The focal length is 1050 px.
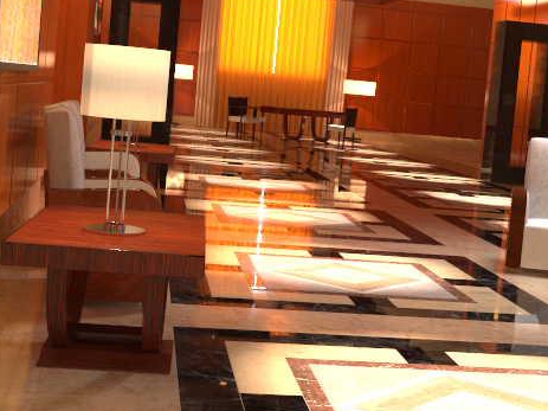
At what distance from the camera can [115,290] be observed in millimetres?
5235

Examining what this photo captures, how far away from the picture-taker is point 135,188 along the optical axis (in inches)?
206

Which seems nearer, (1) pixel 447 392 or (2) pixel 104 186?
(1) pixel 447 392

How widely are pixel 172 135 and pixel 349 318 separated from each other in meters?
16.2

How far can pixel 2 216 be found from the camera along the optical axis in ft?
21.9

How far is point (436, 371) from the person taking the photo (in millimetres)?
4581

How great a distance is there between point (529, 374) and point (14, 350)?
7.27 ft

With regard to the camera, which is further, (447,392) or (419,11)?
(419,11)

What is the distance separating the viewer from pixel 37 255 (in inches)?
149

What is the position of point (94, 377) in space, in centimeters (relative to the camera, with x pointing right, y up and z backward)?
(-69, -66, -408)

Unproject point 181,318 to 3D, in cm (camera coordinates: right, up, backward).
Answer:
(-45, -55, -520)

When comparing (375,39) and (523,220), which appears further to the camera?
(375,39)

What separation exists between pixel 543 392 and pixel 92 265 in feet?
6.39

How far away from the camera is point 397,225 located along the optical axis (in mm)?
9635

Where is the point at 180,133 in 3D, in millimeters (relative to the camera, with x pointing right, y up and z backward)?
(-2004, 1557, -22577)

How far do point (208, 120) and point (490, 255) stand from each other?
62.4ft

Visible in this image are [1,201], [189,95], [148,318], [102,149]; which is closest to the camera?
[148,318]

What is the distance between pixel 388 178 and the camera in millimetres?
15161

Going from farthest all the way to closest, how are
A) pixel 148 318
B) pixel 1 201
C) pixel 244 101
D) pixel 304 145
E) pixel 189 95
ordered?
1. pixel 189 95
2. pixel 244 101
3. pixel 304 145
4. pixel 1 201
5. pixel 148 318

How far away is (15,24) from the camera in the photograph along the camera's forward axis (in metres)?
5.70

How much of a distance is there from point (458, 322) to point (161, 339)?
191cm

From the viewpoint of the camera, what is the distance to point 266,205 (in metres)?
10.4

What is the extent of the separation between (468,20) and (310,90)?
4.61 metres
